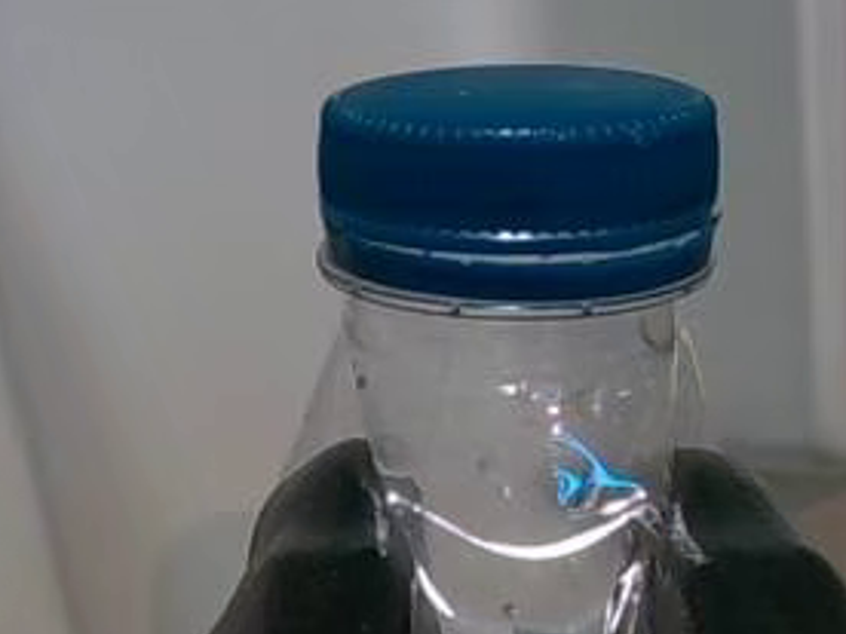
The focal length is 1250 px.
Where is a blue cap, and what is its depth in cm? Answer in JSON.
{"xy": [519, 176], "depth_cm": 7.6}
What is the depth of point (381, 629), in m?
0.07
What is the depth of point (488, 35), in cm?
21.3
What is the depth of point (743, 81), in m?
0.18
